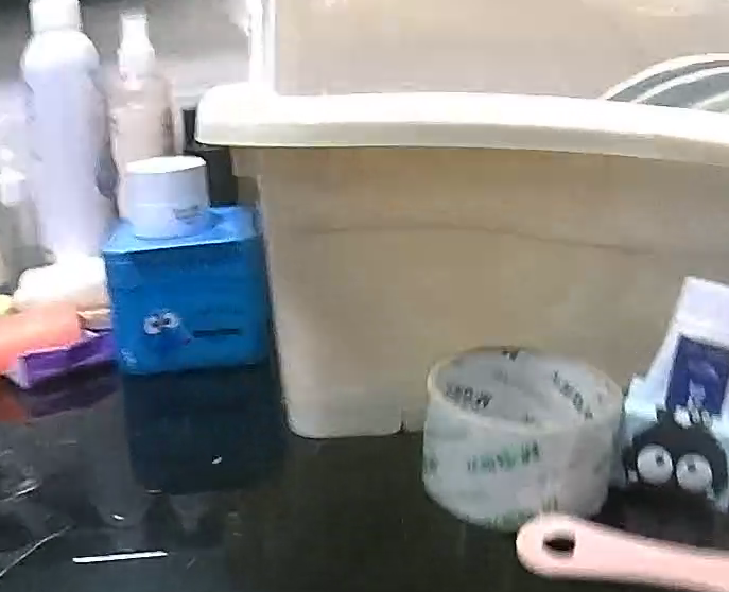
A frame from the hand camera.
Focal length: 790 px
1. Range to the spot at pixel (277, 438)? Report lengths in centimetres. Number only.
37.3
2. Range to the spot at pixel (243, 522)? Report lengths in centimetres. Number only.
30.8
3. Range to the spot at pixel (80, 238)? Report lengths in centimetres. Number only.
56.0
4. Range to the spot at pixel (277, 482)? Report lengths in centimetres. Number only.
33.6
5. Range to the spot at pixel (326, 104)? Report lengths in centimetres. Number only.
30.6
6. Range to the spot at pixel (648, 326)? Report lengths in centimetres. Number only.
37.6
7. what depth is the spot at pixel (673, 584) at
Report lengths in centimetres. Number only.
25.7
